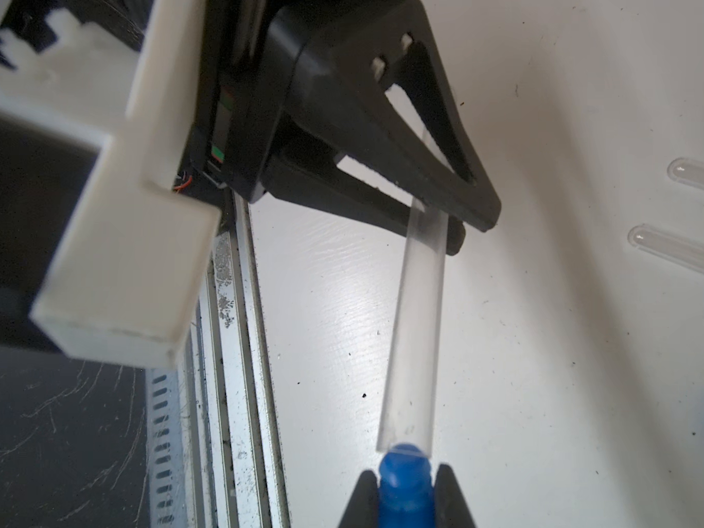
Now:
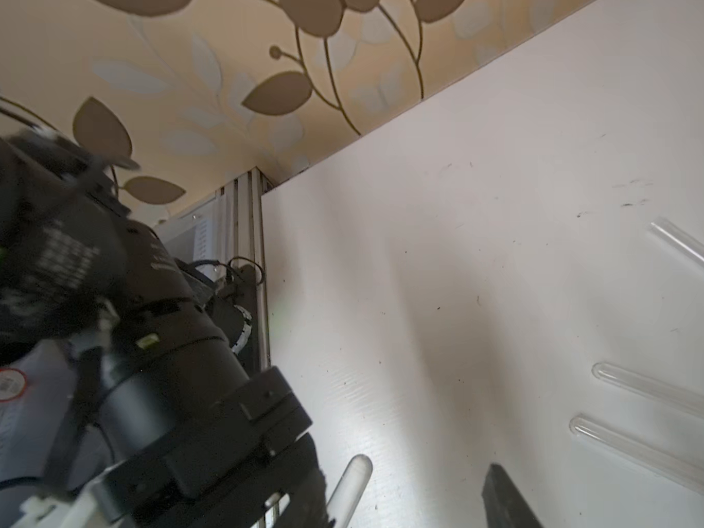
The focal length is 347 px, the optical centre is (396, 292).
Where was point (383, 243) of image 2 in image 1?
hidden
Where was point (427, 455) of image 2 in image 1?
hidden
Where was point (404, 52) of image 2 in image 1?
out of view
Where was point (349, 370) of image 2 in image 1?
hidden
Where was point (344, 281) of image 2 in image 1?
hidden
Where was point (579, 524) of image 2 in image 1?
[627, 343]
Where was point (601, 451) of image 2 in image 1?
[666, 264]
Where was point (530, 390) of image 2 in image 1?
[582, 199]
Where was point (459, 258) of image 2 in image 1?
[498, 40]
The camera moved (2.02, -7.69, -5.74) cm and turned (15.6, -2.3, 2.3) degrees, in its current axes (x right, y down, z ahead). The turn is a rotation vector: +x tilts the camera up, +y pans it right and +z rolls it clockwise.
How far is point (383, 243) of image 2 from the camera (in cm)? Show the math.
Same point in image 1: hidden, so can't triangulate
Depth ≈ 42.4 cm
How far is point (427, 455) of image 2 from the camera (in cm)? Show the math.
Same point in image 1: hidden, so can't triangulate
Depth ≈ 30.5 cm
